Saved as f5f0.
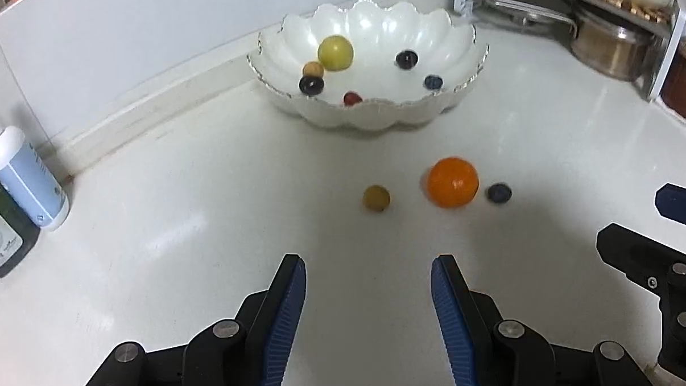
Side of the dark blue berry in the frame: right.
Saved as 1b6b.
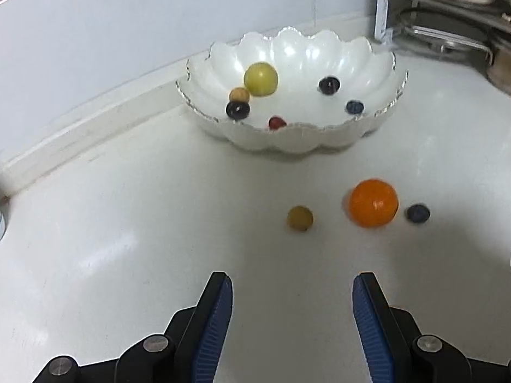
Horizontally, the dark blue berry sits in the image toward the right.
